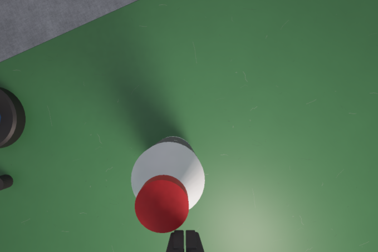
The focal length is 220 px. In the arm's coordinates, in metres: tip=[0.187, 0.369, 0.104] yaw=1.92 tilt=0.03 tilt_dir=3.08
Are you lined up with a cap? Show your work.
Cap: pixel (1, 182)
Going straight down, the gripper lands at: (183, 212)
Error right in the picture ≈ -0.252 m
Error up in the picture ≈ -0.003 m
Picture right, in the arm's axes = (cos(yaw), sin(yaw)) = (cos(1.92), sin(1.92)) = (-0.342, 0.940)
Picture up, in the arm's axes = (-sin(yaw), cos(yaw)) = (-0.940, -0.342)
Move = error right × picture right + error up × picture up = -0.252 × (-0.342, 0.940) + (-0.003) × (-0.940, -0.342) = (0.089, -0.236) m
Goal = tip + move = (0.187, 0.369) + (0.089, -0.236) = (0.276, 0.133) m
Length of the move = √(0.089² + (-0.236)²) = 0.252 m
Lined up (within 0.02 m)? 0.252 ≥ 0.02, so no
